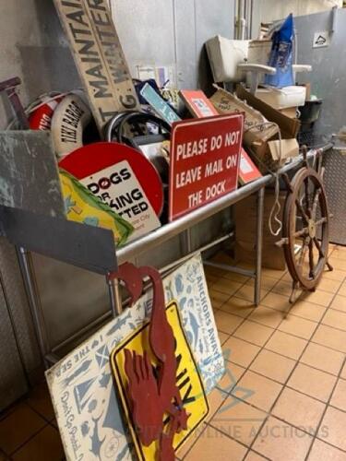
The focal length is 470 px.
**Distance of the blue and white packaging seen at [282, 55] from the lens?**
roughly 345 cm

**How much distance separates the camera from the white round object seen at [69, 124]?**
roughly 247 cm

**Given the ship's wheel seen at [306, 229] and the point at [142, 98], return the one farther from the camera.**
the ship's wheel seen at [306, 229]

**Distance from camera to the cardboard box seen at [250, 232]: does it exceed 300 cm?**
yes

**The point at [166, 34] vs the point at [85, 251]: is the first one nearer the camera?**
no

